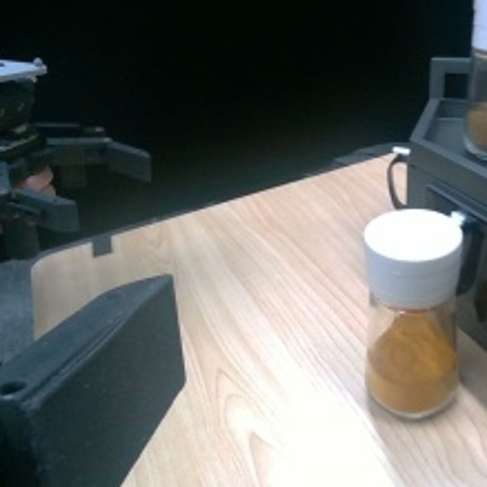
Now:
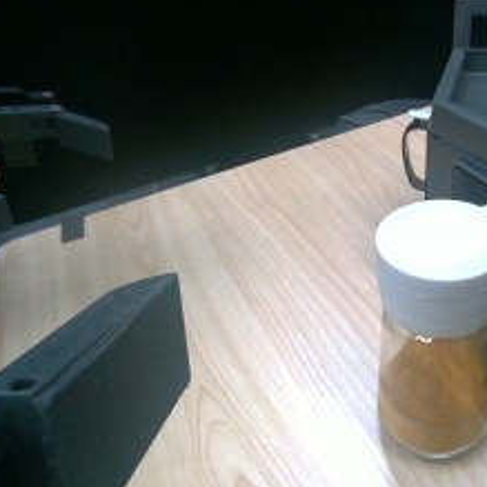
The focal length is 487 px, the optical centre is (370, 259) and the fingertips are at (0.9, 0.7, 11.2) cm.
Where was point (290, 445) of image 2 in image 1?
[294, 412]
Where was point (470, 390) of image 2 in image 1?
[437, 355]
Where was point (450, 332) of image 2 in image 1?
[420, 303]
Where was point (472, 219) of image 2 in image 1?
[438, 221]
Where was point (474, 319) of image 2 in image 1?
[439, 292]
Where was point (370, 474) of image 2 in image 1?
[359, 432]
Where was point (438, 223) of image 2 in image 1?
[412, 223]
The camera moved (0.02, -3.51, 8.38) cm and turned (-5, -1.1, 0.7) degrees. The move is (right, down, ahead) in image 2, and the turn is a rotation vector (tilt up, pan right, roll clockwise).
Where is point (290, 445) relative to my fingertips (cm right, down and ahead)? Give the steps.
Match in image 1: (294, 412)
Lens distortion: small
Without the rotation = (294, 412) rotated by (5, 1.1, -0.7) degrees = (307, 367)
Disparity in y = 367 - 445 = -78 px
Pixels from centre = 367 - 259 = 108 px
Depth = (focal length * move down - pixels from centre * move ahead) / disparity = (487 * (-3.51) - 108 * 8.38) / (-78) = (-1709.37 - 905.04) / (-78) = -2614.41 / (-78) = 33.5 cm
Right of the camera ≈ -5.6 cm
Down from the camera ≈ 13.0 cm
From the fingertips = (right, down, depth) - fingertips = (-5.6, 13.0, 33.5) - (0.9, 0.7, 11.2) = (-6.5, 12.3, 22.3) cm
Is that point where the fingertips would close? no
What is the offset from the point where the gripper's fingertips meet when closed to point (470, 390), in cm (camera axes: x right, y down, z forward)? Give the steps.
Match in image 1: (437, 355)
Lens distortion: small
Without the rotation = (437, 355) rotated by (5, 1.1, -0.7) degrees = (447, 311)
Disparity in y = 311 - 390 = -79 px
Pixels from centre = 311 - 259 = 52 px
Depth = (focal length * move down - pixels from centre * move ahead) / disparity = (487 * (-3.51) - 52 * 8.38) / (-79) = (-1709.37 - 435.76) / (-79) = -2145.13 / (-79) = 27.2 cm
Right of the camera = (x - centre x) * depth / focal length = (470 - 370) * 27.2 / 487 = 5.6 cm
Down from the camera = (y - centre y) * depth / focal length = (390 - 259) * 27.2 / 487 = 7.3 cm
From the fingertips = (right, down, depth) - fingertips = (5.6, 7.3, 27.2) - (0.9, 0.7, 11.2) = (4.7, 6.6, 16.0) cm
Is that point where the fingertips would close? no
